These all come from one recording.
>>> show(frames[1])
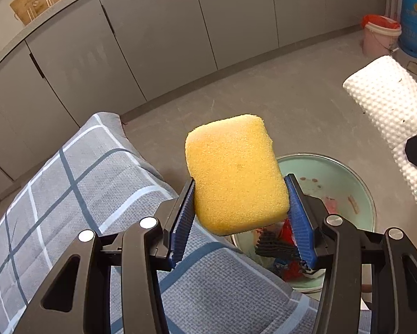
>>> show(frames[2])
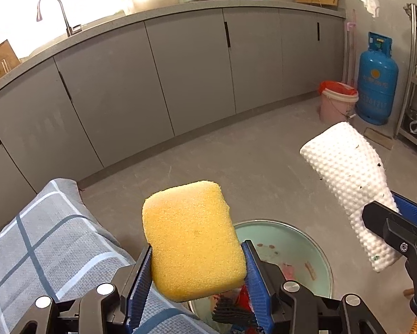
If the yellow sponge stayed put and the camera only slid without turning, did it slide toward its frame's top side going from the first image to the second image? Yes
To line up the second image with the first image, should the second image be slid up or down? Up
